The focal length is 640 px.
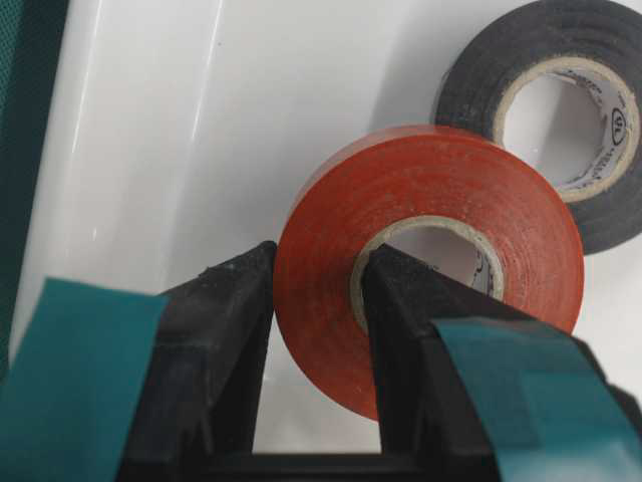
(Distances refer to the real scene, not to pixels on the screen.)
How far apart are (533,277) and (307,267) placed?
0.046 meters

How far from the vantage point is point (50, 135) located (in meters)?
0.153

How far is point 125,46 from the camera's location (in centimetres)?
16.2

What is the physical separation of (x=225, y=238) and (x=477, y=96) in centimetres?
8.5

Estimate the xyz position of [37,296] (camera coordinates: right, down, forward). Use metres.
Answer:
(-0.068, 0.015, 0.158)

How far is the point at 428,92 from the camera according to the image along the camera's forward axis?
186 mm

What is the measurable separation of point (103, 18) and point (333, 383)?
0.332 feet

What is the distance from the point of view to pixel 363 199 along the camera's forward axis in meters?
0.131

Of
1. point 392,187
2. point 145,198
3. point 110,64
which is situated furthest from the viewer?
point 145,198

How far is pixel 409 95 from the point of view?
18.7cm

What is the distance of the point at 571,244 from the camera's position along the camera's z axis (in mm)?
129

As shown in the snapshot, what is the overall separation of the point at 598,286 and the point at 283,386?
100 mm

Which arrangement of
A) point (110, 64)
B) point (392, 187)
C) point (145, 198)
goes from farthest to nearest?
point (145, 198) → point (110, 64) → point (392, 187)

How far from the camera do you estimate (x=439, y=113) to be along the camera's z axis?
0.168 metres

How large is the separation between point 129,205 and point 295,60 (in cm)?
6.4

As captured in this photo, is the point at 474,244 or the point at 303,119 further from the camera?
the point at 303,119

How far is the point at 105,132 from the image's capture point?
0.163 meters

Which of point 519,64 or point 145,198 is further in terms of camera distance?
point 145,198

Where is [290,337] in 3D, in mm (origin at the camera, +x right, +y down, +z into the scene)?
(-5, 22, 139)

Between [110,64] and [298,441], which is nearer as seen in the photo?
[110,64]

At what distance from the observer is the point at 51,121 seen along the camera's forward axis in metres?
0.153

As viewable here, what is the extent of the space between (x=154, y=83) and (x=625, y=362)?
13.6cm

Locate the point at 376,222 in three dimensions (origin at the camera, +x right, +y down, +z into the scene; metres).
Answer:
(0.013, -0.003, 0.132)
